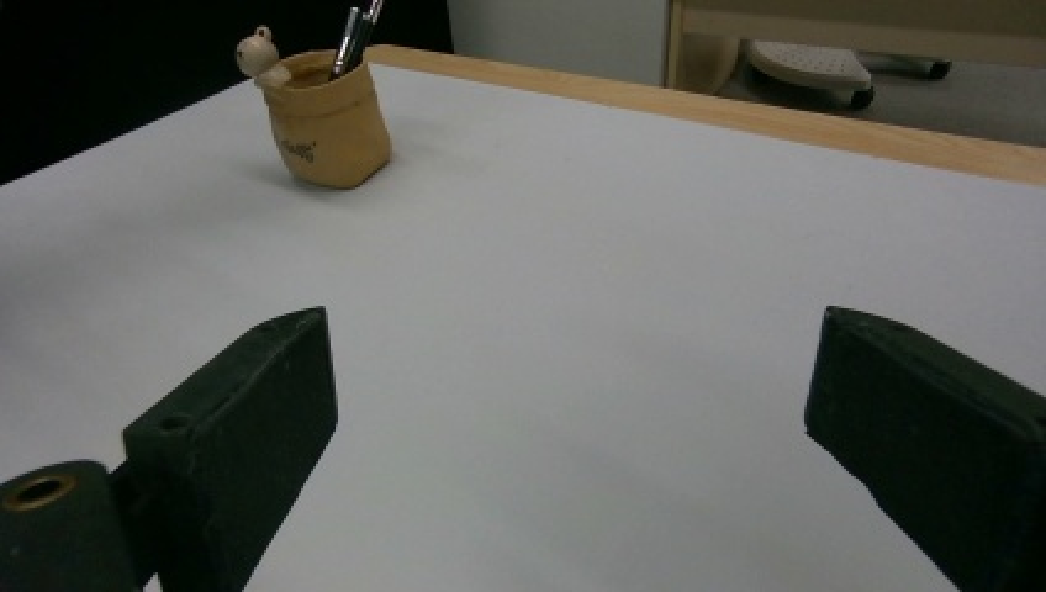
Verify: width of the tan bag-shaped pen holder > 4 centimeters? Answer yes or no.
yes

